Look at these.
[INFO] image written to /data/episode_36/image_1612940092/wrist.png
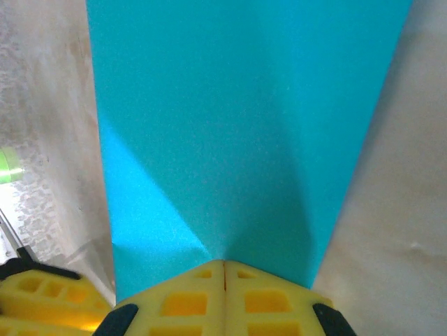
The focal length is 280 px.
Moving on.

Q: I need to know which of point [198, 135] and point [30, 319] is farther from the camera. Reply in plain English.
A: Point [30, 319] lies farther out.
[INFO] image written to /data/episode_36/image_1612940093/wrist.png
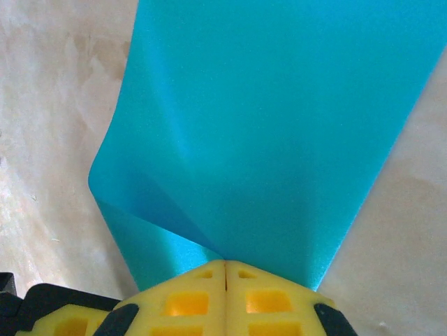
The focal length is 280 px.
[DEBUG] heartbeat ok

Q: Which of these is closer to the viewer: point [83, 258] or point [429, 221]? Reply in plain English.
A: Point [429, 221] is in front.
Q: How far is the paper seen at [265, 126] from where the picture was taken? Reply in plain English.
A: The depth is 3.1 inches.
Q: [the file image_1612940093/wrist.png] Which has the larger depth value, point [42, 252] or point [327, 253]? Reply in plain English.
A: That's point [42, 252].
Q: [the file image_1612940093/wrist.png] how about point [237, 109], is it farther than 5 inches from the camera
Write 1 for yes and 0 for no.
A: 0
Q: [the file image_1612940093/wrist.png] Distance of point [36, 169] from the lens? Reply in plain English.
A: It's roughly 6.5 inches from the lens.
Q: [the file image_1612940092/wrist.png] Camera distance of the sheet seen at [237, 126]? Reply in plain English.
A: Around 2.9 inches.
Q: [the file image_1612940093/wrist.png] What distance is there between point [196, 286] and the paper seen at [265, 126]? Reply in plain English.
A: Around 1.9 inches.
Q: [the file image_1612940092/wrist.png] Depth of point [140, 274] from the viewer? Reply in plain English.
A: Somewhere near 5.3 inches.
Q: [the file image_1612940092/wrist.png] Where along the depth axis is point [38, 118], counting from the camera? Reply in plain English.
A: Approximately 8.0 inches.
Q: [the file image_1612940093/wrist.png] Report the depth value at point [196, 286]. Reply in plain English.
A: Point [196, 286] sits about 2.9 inches away.
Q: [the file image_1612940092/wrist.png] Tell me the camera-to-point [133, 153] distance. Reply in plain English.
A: About 4.5 inches from the camera.
